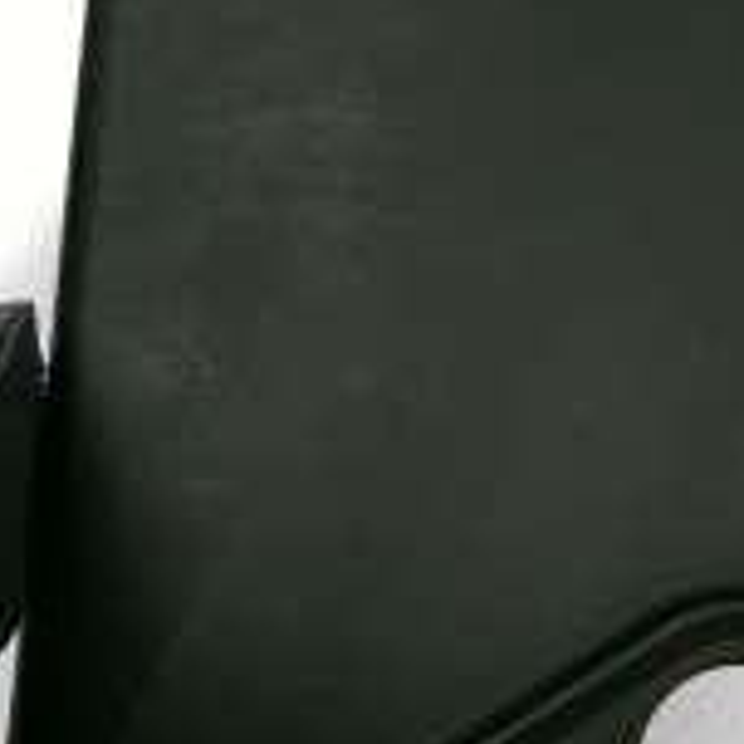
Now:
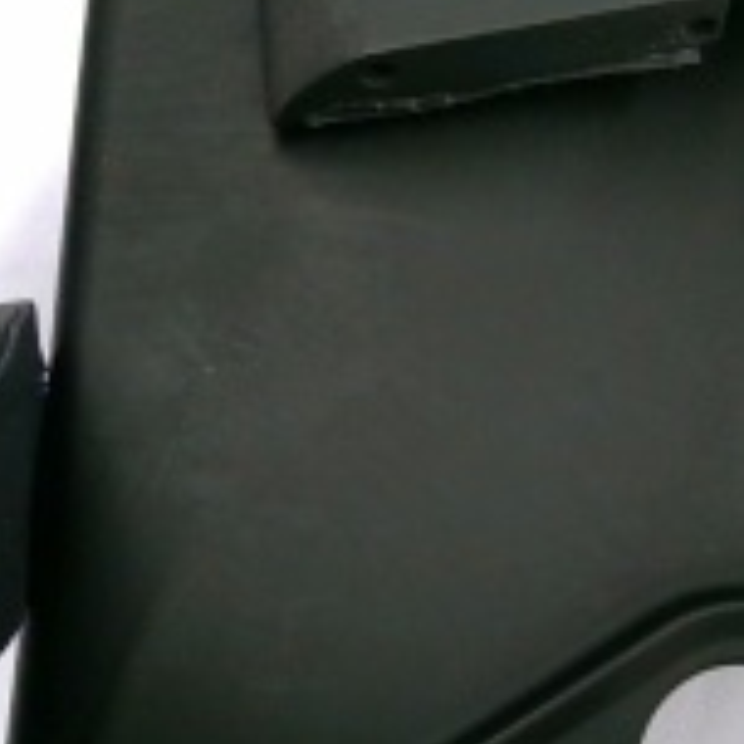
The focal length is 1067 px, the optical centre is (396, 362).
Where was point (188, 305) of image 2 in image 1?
moved
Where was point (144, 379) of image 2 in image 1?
moved
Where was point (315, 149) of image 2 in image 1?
moved
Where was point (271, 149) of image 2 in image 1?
moved
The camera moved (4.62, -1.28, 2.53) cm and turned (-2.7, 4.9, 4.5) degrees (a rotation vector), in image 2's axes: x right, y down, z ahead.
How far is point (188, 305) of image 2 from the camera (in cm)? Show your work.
In image 1: it moved, so can't triangulate
Depth ~ 8.9 cm
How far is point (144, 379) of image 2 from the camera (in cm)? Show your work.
In image 1: it moved, so can't triangulate
Depth ~ 8.7 cm
